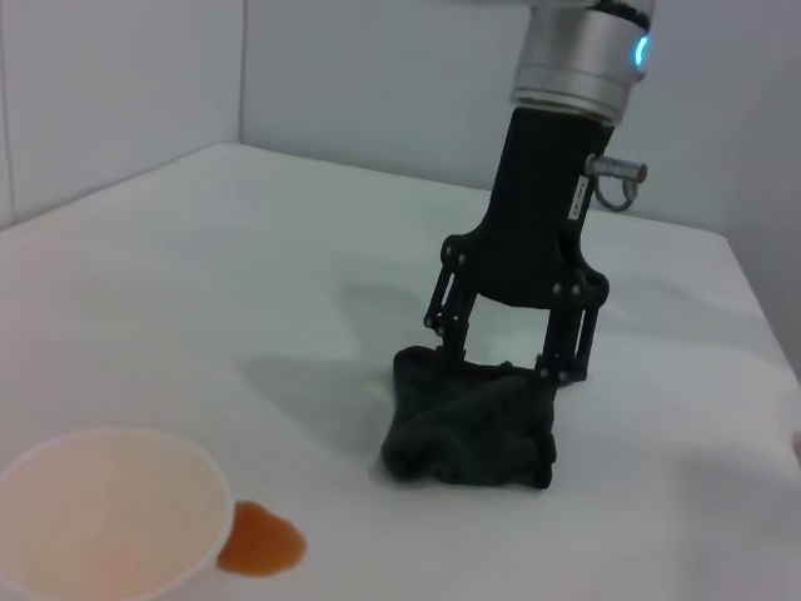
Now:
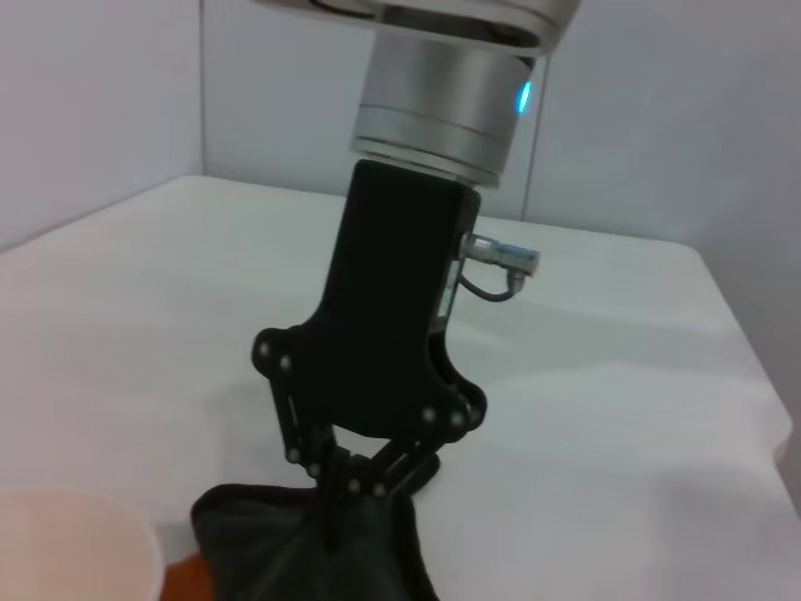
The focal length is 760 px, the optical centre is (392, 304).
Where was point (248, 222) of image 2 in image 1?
[284, 192]
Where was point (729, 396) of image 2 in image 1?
[750, 380]
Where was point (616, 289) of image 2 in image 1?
[643, 272]
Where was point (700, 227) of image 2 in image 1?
[728, 213]
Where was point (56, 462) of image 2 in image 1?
[112, 414]
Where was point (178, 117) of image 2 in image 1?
[217, 86]
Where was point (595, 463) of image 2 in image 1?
[618, 438]
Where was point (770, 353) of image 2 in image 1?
[791, 341]
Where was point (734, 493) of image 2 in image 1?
[751, 472]
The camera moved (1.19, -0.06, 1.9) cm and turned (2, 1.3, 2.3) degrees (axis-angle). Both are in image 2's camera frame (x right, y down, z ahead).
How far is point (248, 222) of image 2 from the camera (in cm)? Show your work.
In image 1: (284, 192)
Lens distortion: small
With the camera's turn undone = (284, 192) rotated by (-2, -1.3, -2.3) degrees = (263, 223)
Parallax in x = 263 - 248 = 15 px
Pixels from centre = 263 - 392 = -129 px
Depth = (focal length · move right - pixels from centre · move ahead) / parallax = (760 · 1.19 - (-129) · 1.9) / 15 = (904.4 - (-245.1)) / 15 = 1149.5 / 15 = 76.6 cm
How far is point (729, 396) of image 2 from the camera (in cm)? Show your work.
In image 1: (750, 380)
Lens distortion: small
With the camera's turn undone = (750, 380) rotated by (-2, -1.3, -2.3) degrees = (734, 392)
Parallax in x = 734 - 729 = 5 px, too small to triangulate
Depth ≈ 51.2 cm
